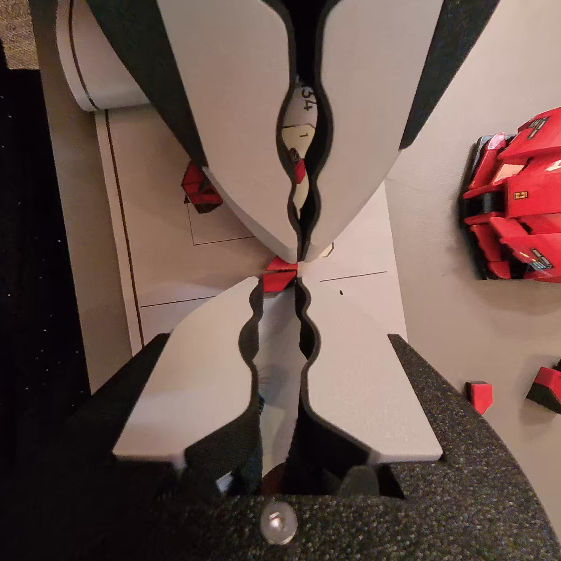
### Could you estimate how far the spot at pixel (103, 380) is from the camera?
About 14.7 centimeters

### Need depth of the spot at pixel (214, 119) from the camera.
About 8.7 centimeters

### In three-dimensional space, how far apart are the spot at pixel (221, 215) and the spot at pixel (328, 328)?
About 8.1 centimeters

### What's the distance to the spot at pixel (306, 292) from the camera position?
About 11.4 centimeters

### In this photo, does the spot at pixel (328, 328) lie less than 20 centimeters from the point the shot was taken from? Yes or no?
Yes

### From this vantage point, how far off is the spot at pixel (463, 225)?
About 14.7 centimeters

